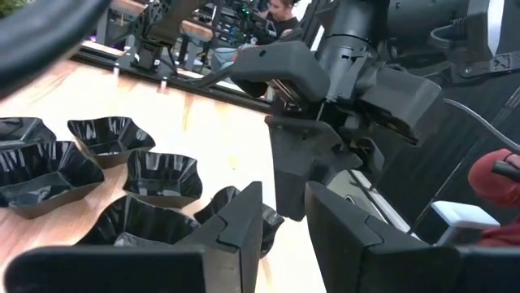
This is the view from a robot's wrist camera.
Tell me how far the end effector's fingertips are from the plate at column 109, row 137. Reply in plain English. -> The gap between the jaw tips and the plate at column 109, row 137 is about 0.361 meters.
